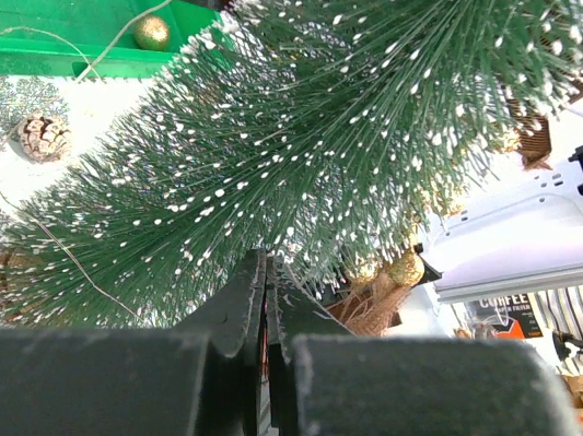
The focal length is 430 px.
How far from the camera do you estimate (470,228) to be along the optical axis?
519 millimetres

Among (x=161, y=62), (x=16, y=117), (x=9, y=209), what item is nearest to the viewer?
(x=9, y=209)

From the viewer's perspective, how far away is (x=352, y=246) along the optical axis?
163 mm

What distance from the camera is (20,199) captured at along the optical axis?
12.64 inches

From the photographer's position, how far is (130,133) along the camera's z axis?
0.572 ft

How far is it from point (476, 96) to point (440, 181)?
0.103 ft

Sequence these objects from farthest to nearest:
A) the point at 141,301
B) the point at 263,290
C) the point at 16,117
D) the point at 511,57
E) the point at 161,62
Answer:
the point at 161,62
the point at 16,117
the point at 141,301
the point at 511,57
the point at 263,290

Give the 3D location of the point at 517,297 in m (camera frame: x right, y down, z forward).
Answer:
(0.551, 0.194, 1.068)

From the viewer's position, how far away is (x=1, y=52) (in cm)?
30.0

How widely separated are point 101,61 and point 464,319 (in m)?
0.986

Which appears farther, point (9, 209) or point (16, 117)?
point (16, 117)

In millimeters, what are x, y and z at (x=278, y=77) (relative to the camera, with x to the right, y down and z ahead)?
(-5, -51, 154)

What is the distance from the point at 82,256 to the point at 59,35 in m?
0.302

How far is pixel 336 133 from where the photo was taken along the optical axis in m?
0.151

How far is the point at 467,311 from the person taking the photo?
3.572 ft

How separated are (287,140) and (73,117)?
11.93 inches

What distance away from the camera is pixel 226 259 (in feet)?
0.557

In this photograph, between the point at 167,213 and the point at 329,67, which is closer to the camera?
the point at 329,67

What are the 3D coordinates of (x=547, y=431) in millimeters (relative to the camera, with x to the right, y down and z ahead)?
(18, 15, 31)

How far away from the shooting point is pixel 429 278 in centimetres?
57.7

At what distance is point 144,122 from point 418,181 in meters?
0.110

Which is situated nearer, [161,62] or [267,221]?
[267,221]

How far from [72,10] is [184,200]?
0.352m
